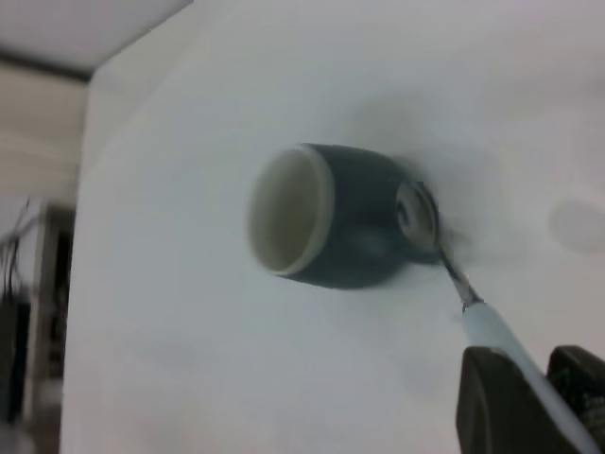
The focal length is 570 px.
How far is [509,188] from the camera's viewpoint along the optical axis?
0.319 meters

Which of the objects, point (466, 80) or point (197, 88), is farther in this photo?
point (197, 88)

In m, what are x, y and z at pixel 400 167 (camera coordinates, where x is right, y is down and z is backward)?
(0.065, -0.040, -0.363)

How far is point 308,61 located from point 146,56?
0.318 metres

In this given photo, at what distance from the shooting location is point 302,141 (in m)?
0.460

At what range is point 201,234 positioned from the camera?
566mm

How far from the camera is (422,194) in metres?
0.354

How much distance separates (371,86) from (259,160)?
0.133 metres

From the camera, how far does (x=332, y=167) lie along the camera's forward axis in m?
0.310

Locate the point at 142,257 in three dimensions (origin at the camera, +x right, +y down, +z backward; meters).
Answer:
(-0.178, 0.030, -0.663)

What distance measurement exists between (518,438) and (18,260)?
53.65 inches

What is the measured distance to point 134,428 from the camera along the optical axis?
25.28 inches

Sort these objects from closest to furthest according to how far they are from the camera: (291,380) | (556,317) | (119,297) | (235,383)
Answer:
(556,317)
(291,380)
(235,383)
(119,297)

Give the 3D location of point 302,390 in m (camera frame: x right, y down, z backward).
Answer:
(0.004, 0.119, -0.433)

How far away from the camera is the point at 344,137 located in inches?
16.69

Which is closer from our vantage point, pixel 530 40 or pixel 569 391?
pixel 569 391

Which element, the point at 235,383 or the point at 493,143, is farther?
the point at 235,383

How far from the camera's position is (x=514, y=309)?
0.310 m

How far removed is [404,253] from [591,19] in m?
0.153

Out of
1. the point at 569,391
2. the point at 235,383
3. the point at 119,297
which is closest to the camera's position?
the point at 569,391

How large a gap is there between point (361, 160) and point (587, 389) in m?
0.234

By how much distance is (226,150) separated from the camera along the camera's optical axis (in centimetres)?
54.6

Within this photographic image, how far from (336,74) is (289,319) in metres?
0.193
